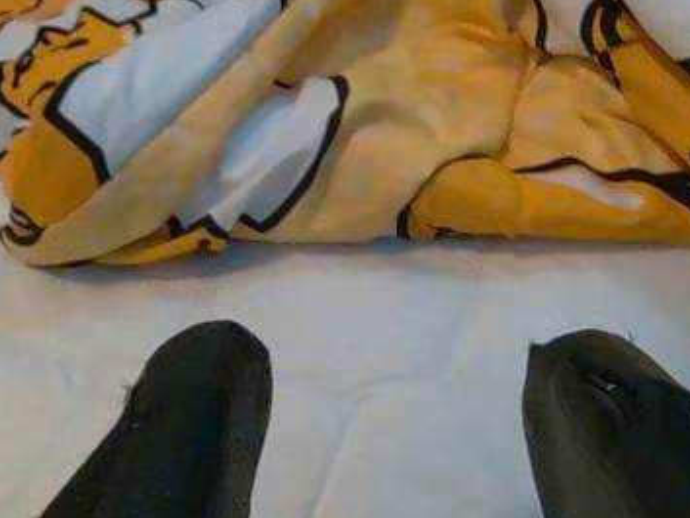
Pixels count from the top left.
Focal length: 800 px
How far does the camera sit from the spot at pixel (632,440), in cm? Depth: 7.4 centimetres.
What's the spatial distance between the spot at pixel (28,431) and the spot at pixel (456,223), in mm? The distance is about 205 millimetres.
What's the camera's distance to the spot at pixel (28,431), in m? I'd say 0.334 metres.
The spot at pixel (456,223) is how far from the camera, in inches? Its depth is about 13.7 inches.
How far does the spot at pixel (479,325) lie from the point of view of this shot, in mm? The camera is 328 millimetres from the spot at pixel (479,325).
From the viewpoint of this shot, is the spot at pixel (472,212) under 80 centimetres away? Yes.
